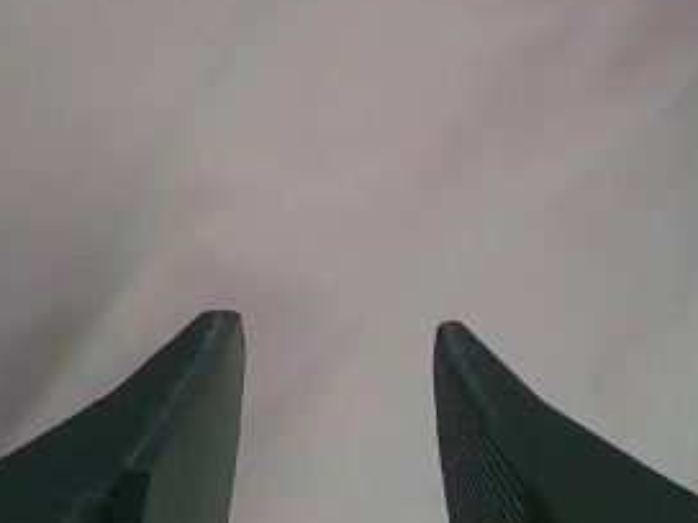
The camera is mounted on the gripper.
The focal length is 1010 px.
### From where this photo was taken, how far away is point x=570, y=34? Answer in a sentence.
The distance from the camera to point x=570, y=34 is 22.5 cm.

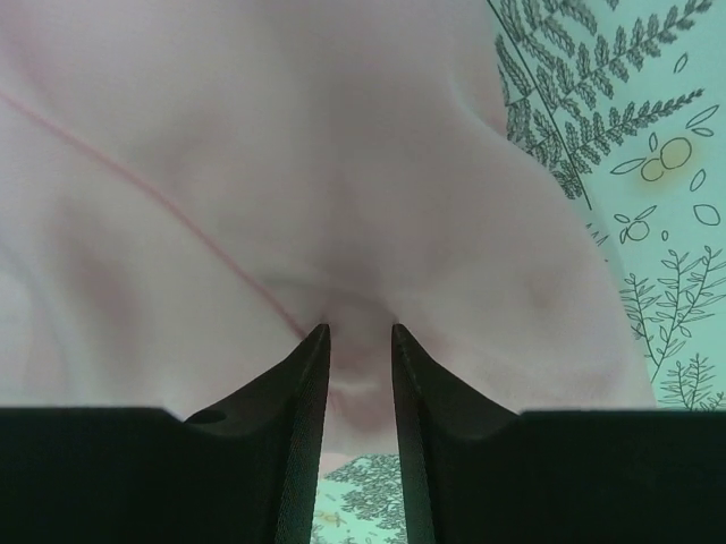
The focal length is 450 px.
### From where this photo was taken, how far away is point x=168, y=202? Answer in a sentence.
The distance from the camera to point x=168, y=202 is 13.4 cm.

